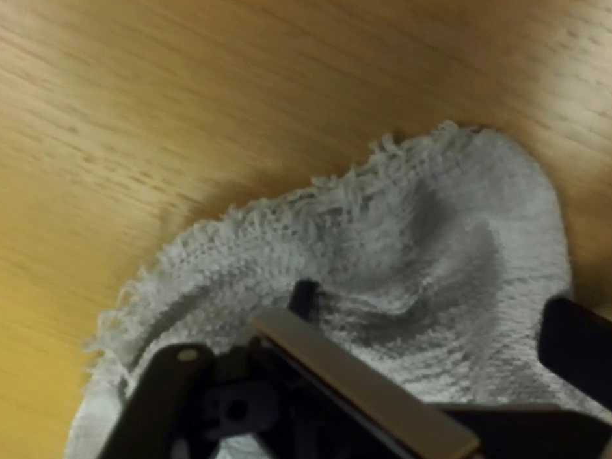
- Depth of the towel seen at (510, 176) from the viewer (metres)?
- 0.122 metres
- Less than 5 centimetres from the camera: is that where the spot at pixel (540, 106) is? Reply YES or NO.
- NO
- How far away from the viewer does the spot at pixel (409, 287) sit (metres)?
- 0.144 metres
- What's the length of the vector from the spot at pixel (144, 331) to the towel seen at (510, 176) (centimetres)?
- 13.1 centimetres
